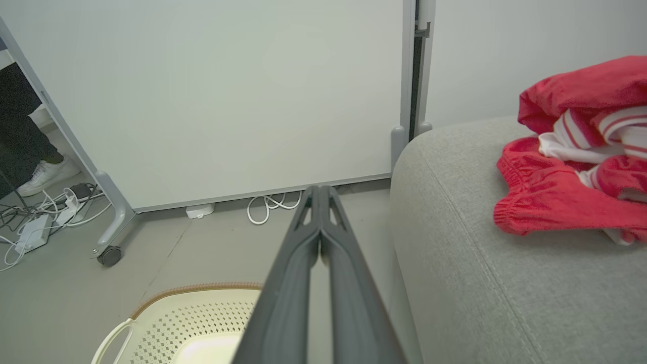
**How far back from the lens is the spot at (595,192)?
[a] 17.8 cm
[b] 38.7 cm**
a

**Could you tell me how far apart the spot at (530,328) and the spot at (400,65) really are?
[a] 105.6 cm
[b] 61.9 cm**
b

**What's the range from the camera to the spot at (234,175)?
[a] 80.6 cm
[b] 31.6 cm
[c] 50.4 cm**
a

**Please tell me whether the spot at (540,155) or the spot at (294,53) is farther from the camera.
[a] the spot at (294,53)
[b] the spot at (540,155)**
a

